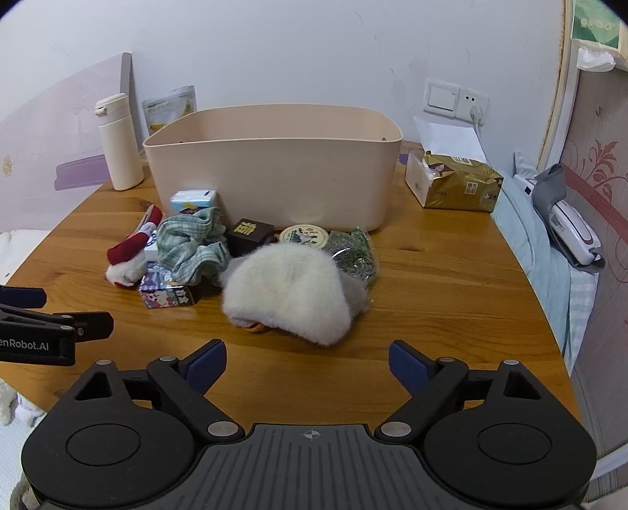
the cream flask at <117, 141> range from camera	38.2 cm
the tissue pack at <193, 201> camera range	27.4 cm
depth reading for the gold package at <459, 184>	36.7 cm
